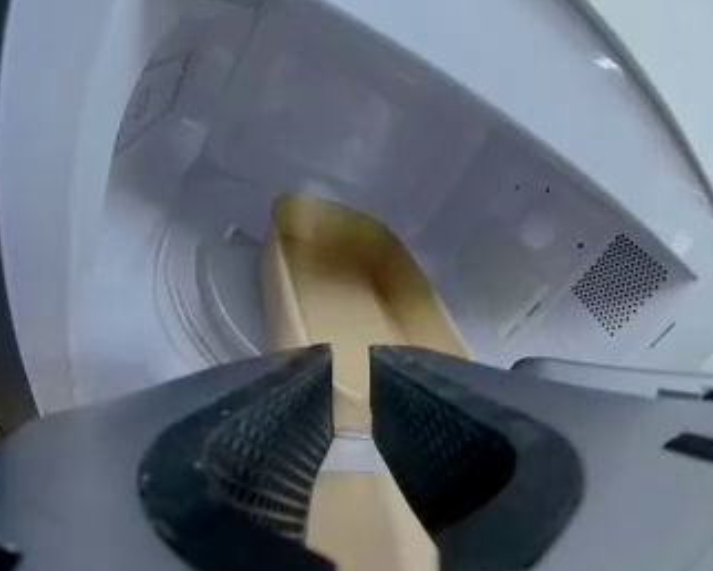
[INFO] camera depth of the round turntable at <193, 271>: 21.9 centimeters.
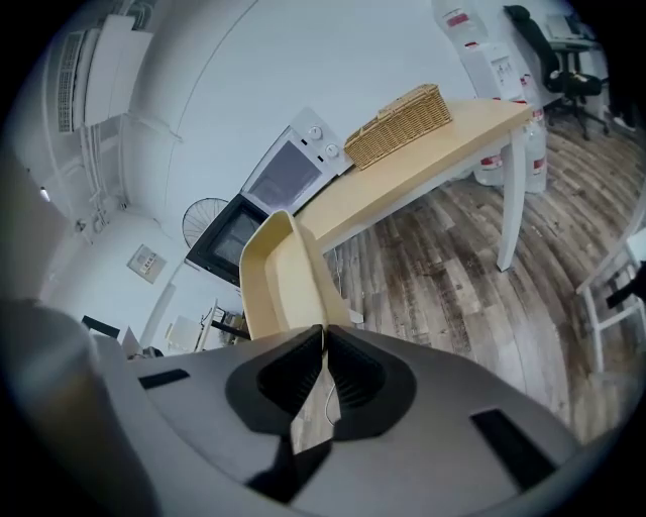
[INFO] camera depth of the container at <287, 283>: 19.7 centimeters.
